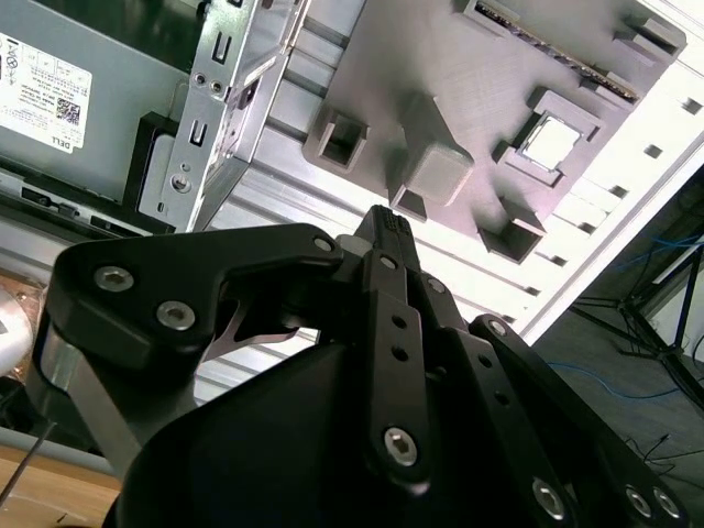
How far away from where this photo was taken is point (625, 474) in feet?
0.269

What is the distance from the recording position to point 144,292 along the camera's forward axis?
75mm

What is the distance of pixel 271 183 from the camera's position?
384mm

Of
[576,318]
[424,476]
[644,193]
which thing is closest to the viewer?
[424,476]

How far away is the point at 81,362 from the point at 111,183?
17.2 centimetres

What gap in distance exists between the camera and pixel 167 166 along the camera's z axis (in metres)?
0.199

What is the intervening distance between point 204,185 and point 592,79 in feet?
0.911

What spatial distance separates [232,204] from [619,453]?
1.184 feet

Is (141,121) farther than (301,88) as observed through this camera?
No

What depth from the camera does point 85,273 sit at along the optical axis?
0.073 meters

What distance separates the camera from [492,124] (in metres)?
0.343

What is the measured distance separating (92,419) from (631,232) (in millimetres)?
443

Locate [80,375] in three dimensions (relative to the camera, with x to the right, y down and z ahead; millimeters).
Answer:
(-46, 20, 74)

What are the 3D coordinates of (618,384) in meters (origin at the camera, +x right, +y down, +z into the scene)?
(1.041, 0.478, 1.676)

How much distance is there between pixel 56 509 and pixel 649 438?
2.133 meters

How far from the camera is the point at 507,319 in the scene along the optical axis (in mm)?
456

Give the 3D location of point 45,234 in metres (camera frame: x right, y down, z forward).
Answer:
(-0.157, -0.014, 0.221)

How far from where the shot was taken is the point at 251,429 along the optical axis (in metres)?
0.064

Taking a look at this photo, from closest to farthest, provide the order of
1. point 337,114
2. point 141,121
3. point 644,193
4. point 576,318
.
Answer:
1. point 141,121
2. point 337,114
3. point 644,193
4. point 576,318

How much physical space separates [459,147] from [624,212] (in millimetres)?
249

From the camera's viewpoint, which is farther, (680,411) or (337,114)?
(680,411)

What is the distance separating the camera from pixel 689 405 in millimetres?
1732

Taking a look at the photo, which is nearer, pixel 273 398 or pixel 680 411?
pixel 273 398
